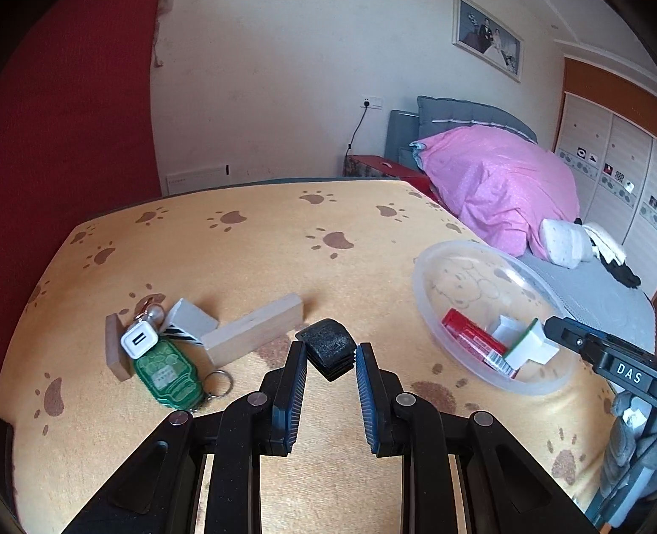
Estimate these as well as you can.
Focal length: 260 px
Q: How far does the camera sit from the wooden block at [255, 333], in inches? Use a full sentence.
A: The camera sees the wooden block at [255, 333] at a depth of 7.8 in.
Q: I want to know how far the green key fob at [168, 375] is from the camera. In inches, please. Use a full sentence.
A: The distance between the lens and the green key fob at [168, 375] is 6.2 in.
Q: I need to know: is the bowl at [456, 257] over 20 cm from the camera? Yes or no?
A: Yes.
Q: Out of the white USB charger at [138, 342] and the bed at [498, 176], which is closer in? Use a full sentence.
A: Weighing the white USB charger at [138, 342] against the bed at [498, 176] for camera distance, the nearer is the white USB charger.
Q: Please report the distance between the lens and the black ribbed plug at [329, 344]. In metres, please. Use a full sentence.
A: The estimated depth of the black ribbed plug at [329, 344] from the camera is 0.121 m.
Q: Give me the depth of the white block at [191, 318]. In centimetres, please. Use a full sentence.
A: The white block at [191, 318] has a depth from the camera of 20.2 cm.
